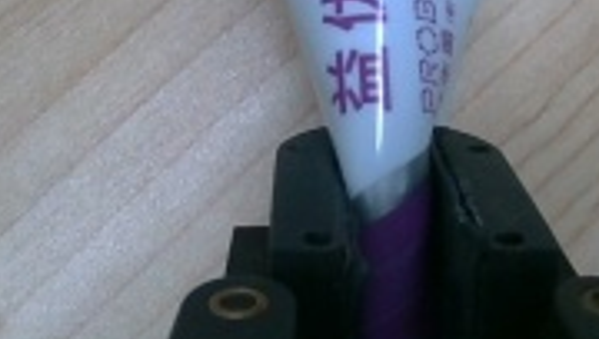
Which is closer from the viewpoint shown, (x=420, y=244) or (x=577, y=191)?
(x=420, y=244)

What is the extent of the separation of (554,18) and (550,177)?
2.8 cm

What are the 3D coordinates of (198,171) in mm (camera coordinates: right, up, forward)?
(-17, 0, 121)

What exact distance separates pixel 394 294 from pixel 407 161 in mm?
17

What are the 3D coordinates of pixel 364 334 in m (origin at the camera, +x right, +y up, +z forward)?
(0.008, -0.020, 0.090)

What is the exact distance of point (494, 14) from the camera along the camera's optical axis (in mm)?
123

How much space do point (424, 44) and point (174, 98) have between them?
4.9 centimetres

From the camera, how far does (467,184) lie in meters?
0.087

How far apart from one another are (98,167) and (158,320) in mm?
27

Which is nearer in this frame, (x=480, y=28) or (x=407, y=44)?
(x=407, y=44)

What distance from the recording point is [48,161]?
0.121 meters

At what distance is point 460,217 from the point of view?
82 millimetres

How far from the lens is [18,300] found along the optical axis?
0.393ft

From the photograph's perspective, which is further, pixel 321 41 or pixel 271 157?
pixel 271 157

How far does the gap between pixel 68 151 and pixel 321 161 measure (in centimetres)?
4.9

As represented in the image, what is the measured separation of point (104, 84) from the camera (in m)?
0.122

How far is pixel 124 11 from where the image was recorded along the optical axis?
0.403ft

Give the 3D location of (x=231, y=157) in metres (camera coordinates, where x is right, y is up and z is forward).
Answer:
(-0.011, 0.002, 0.121)

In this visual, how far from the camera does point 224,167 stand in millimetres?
121

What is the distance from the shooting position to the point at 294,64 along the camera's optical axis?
12.3 cm

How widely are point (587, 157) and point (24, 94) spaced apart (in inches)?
3.76
